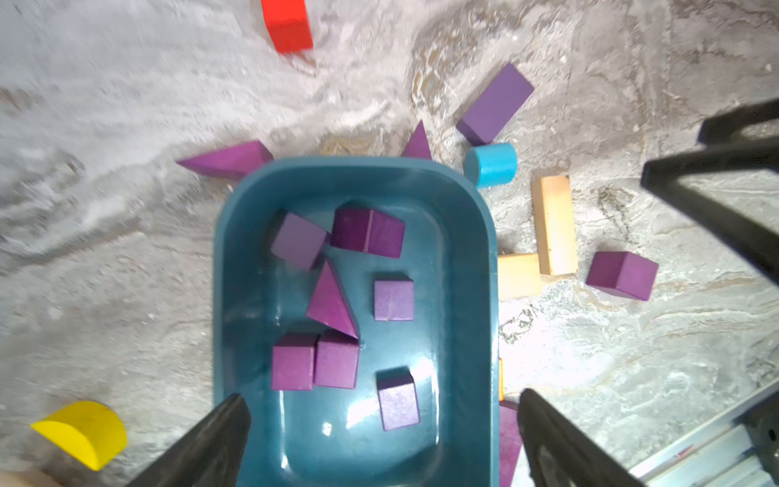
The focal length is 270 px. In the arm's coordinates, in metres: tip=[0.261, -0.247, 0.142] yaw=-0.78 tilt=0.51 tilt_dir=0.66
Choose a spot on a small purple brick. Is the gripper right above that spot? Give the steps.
Small purple brick: at (399, 404)
Spot straight below the gripper: (371, 322)
Offset right in the picture: about 0.020 m
Offset up in the picture: about -0.055 m
Picture right, in the arm's axes = (cos(yaw), sin(yaw)) = (cos(-0.78), sin(-0.78)) = (0.711, -0.703)
Picture up, in the arm's axes = (-sin(yaw), cos(yaw)) = (0.703, 0.711)
Move = offset right * picture right + offset up * picture up = 0.020 * (0.711, -0.703) + (-0.055) * (0.703, 0.711) = (-0.024, -0.053) m
Goal = tip + move = (0.261, -0.247) + (-0.024, -0.053) = (0.237, -0.300) m
Length of the move = sqrt((-0.024)^2 + (-0.053)^2) = 0.058 m
Lined up (within 0.02 m)? 0.058 >= 0.02, so no
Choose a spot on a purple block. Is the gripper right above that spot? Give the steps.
Purple block: at (488, 115)
Spot straight below the gripper: (371, 322)
Offset right in the picture: about 0.091 m
Offset up in the picture: about 0.152 m
Picture right, in the arm's axes = (cos(yaw), sin(yaw)) = (cos(-0.78), sin(-0.78)) = (0.711, -0.703)
Picture up, in the arm's axes = (-sin(yaw), cos(yaw)) = (0.703, 0.711)
Move = offset right * picture right + offset up * picture up = 0.091 * (0.711, -0.703) + 0.152 * (0.703, 0.711) = (0.172, 0.044) m
Goal = tip + move = (0.261, -0.247) + (0.172, 0.044) = (0.433, -0.203) m
Length of the move = sqrt(0.172^2 + 0.044^2) = 0.178 m
Lined up (within 0.02 m)? 0.178 >= 0.02, so no
